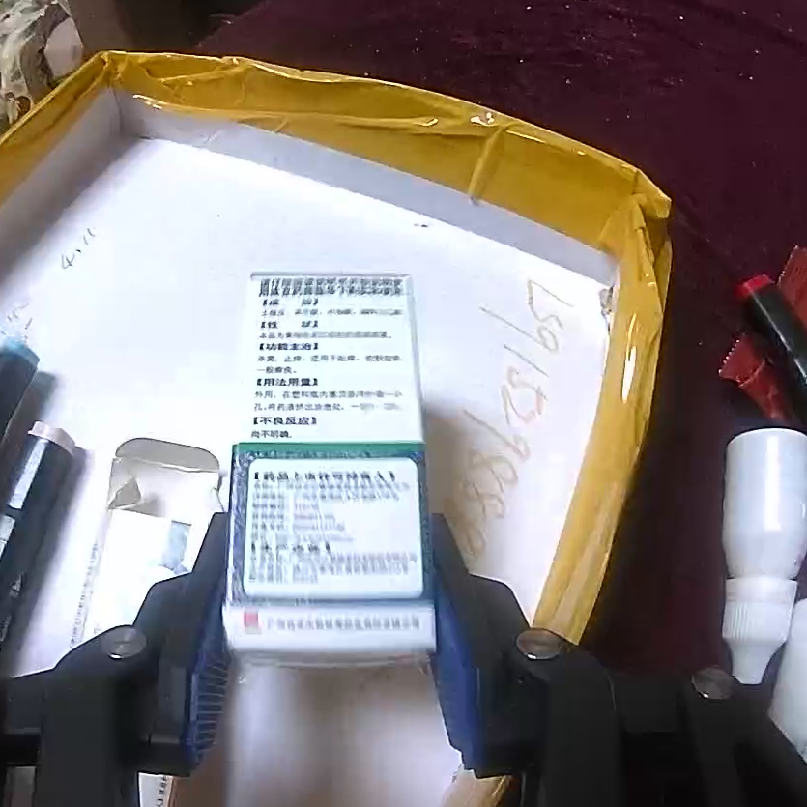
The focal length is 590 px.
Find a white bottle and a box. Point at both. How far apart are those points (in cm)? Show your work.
White bottle: at (770, 475), depth: about 11.3 cm
Box: at (331, 527), depth: about 9.6 cm
Offset across the image: about 10.7 cm
Depth offset = 11.3 - 9.6 = 1.7 cm
Distance = sqrt(offset across the image^2 + depth offset^2) = sqrt(10.7^2 + 1.7^2) = 10.8 cm
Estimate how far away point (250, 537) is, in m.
0.095
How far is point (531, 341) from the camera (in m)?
0.164
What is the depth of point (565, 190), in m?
0.156
